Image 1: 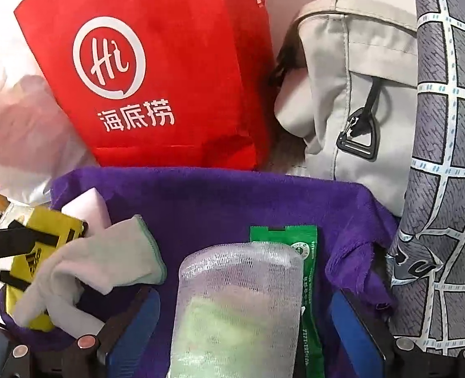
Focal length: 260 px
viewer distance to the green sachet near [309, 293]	0.161 metres
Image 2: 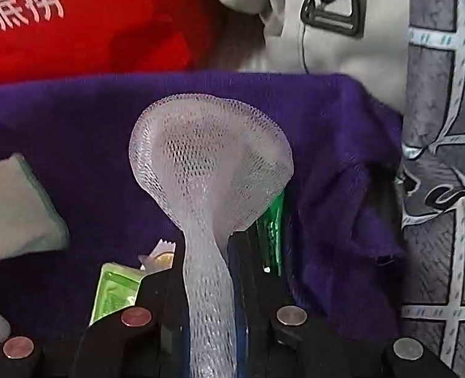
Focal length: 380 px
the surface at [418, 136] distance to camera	0.129 metres
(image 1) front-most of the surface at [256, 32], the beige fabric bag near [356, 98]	The beige fabric bag near [356, 98]
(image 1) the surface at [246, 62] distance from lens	0.184 metres
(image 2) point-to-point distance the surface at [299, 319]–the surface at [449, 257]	0.082 metres
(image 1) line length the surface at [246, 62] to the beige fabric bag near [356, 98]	0.089 metres
